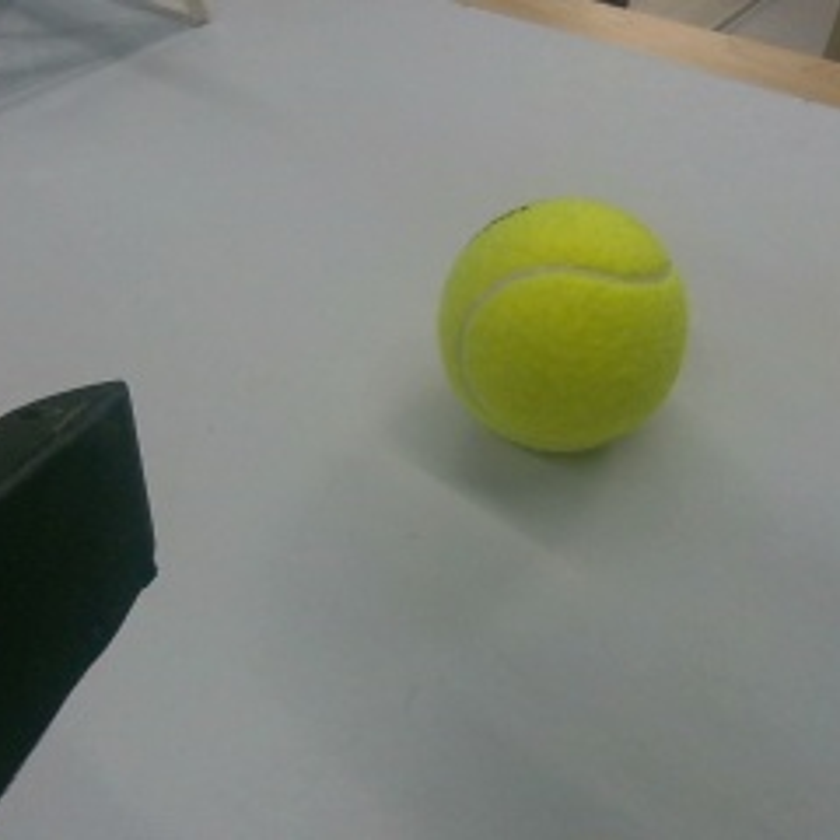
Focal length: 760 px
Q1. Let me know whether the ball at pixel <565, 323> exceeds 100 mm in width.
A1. No.

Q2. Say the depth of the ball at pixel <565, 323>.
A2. It's 17.4 cm away.

